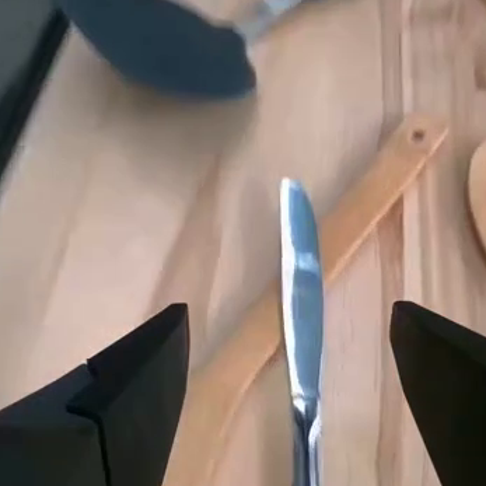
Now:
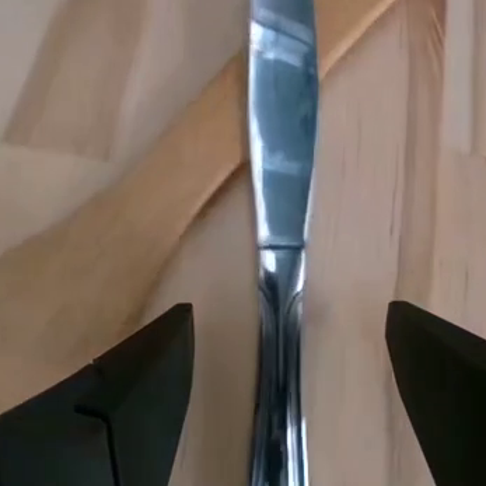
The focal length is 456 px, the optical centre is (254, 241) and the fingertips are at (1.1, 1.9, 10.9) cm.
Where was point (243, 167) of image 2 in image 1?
[281, 345]
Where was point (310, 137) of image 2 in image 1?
[319, 322]
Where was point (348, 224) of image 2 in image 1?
[346, 384]
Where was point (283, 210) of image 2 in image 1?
[306, 370]
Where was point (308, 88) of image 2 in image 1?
[317, 289]
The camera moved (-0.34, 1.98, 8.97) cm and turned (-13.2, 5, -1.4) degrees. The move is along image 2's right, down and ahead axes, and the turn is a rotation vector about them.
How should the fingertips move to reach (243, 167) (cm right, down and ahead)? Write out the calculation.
Same point in image 1: (281, 345)
Lens distortion: small
Without the rotation = (281, 345) rotated by (13.2, -5, 1.4) degrees = (240, 238)
Parallax in y = 238 - 167 = 71 px
Pixels from centre = 238 - 241 = -3 px
Depth = (focal length × move down - pixels from centre × move ahead) / parallax = (456 × 1.98 - (-3) × 8.97) / 71 = (902.88 - (-26.91)) / 71 = 929.79 / 71 = 13.1 cm
Right of the camera = (x - centre x) × depth / focal length = (243 - 254) × 13.1 / 456 = -0.3 cm
Down from the camera = (y - centre y) × depth / focal length = (167 - 241) × 13.1 / 456 = -2.1 cm
Offset = (right, down, depth) - fingertips = (-0.3, -2.1, 13.1) - (1.1, 1.9, 10.9) = (-1.4, -4.0, 2.2) cm
Is that point where the fingertips would close? no
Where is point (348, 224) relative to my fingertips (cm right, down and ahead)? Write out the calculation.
Same point in image 1: (346, 384)
Lens distortion: small
Without the rotation = (346, 384) rotated by (13.2, -5, 1.4) degrees = (300, 275)
Parallax in y = 275 - 224 = 51 px
Pixels from centre = 275 - 241 = 34 px
Depth = (focal length × move down - pixels from centre × move ahead) / parallax = (456 × 1.98 - 34 × 8.97) / 51 = (902.88 - 304.98) / 51 = 597.9 / 51 = 11.7 cm
Right of the camera = (x - centre x) × depth / focal length = (348 - 254) × 11.7 / 456 = 2.4 cm
Down from the camera = (y - centre y) × depth / focal length = (224 - 241) × 11.7 / 456 = -0.4 cm
Offset = (right, down, depth) - fingertips = (2.4, -0.4, 11.7) - (1.1, 1.9, 10.9) = (1.3, -2.3, 0.8) cm
Is that point where the fingertips would close? no
